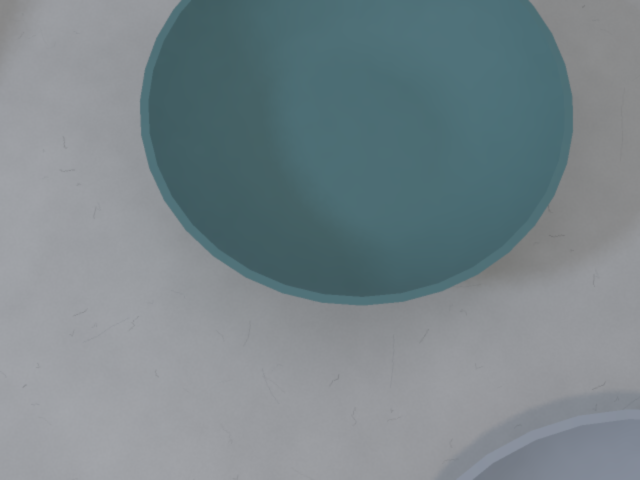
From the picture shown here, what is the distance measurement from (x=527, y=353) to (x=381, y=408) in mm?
56

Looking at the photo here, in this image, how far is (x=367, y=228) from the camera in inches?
14.58

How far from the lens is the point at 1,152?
0.386 meters

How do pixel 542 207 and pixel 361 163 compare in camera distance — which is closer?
pixel 542 207

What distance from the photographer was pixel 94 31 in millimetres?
406

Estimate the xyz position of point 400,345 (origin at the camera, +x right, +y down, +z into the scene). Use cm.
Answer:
(2.9, 3.8, 35.8)

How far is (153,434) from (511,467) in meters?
0.122

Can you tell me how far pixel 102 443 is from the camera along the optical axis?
0.345m

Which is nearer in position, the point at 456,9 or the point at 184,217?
the point at 184,217

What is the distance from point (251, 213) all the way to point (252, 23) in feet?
0.252

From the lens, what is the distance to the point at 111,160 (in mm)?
385

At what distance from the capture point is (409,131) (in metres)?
0.385

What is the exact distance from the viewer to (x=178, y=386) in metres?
0.353

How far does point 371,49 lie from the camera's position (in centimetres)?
39.8

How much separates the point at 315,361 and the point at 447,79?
122 mm

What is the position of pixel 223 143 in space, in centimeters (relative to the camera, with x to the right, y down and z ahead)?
(-3.6, -3.6, 37.8)
